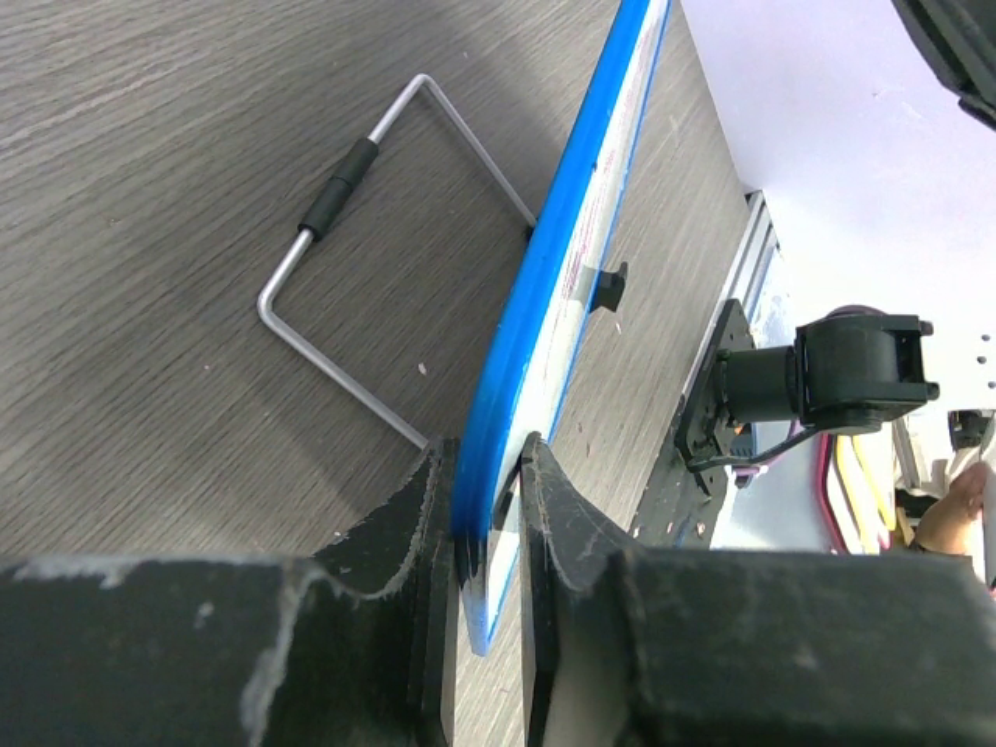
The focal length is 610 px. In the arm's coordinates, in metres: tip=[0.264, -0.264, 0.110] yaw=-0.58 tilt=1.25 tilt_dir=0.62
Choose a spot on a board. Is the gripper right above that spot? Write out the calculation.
Board: pixel (523, 382)
Going straight down, the gripper lands at: (278, 467)
Error right in the picture ≈ -0.030 m (as if seen from straight overhead; perspective puts the point's pixel right of the landing spot)
Error up in the picture ≈ 0.008 m
Picture right, in the arm's axes = (cos(yaw), sin(yaw)) = (cos(-0.58), sin(-0.58)) = (0.836, -0.548)
Picture up, in the arm's axes = (-sin(yaw), cos(yaw)) = (0.548, 0.836)
Move = error right × picture right + error up × picture up = -0.030 × (0.836, -0.548) + 0.008 × (0.548, 0.836) = (-0.021, 0.023) m
Goal = tip + move = (0.264, -0.264) + (-0.021, 0.023) = (0.243, -0.241) m
Distance to move = √((-0.021)² + 0.023²) = 0.031 m
Lined up (within 0.02 m)? 0.031 ≥ 0.02, so no
